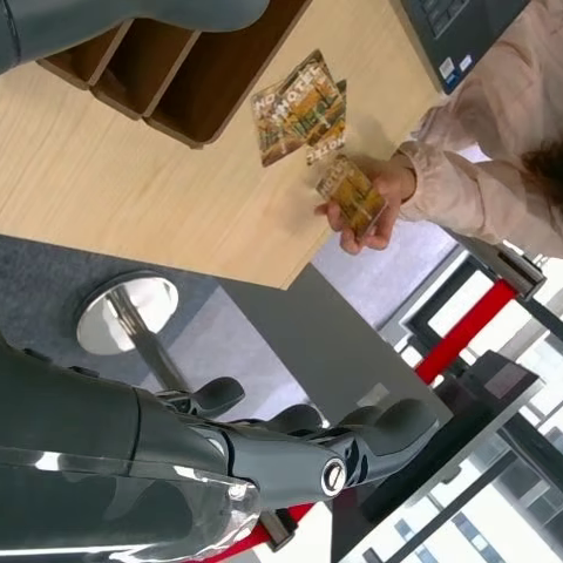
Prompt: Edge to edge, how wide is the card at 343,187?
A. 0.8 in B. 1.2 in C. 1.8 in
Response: C

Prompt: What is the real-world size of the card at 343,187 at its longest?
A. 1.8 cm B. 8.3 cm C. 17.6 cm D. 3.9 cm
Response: B

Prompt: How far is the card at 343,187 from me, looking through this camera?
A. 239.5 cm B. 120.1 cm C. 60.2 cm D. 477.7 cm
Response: C

